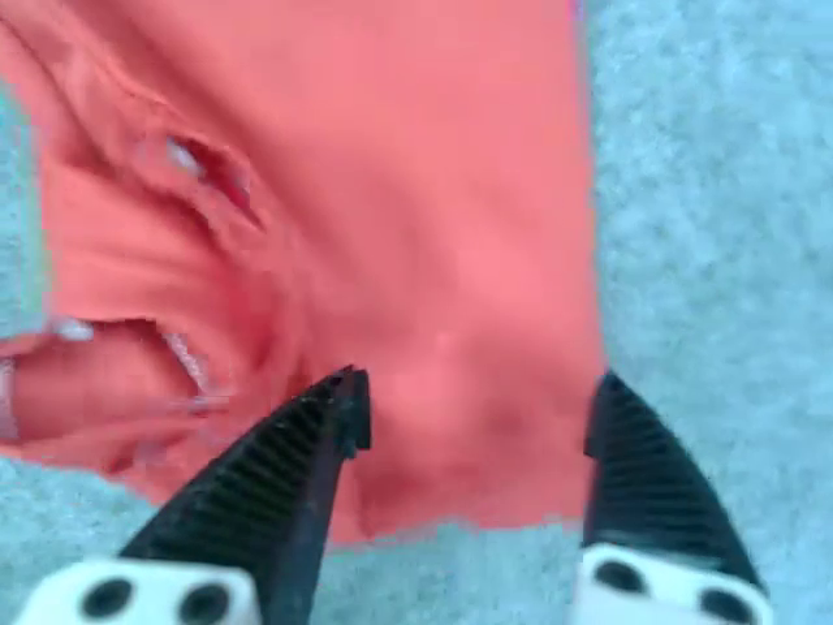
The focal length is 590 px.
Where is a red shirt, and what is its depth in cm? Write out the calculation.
Pixel: (391, 197)
Edges: (55, 271), (592, 271)
Apparent size = 592 - 55 = 537 px
Real size: about 15.5 cm
Distance = focal length * real size / apparent size = 590 * 15.5 / 537 = 17.0 cm
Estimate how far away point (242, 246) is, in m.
0.171
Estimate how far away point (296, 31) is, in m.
0.154
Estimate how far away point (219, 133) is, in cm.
16.0
